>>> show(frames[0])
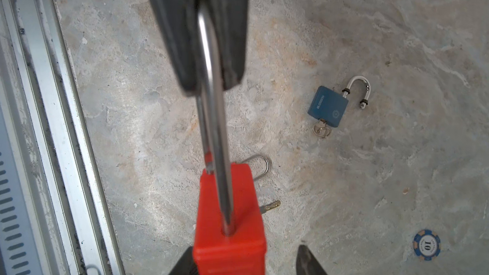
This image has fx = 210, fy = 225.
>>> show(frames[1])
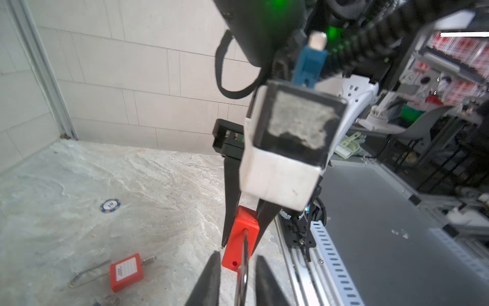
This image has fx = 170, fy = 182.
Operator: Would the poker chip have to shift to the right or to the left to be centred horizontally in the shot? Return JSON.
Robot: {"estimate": "right"}
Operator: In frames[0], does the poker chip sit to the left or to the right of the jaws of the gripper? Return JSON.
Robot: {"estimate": "right"}
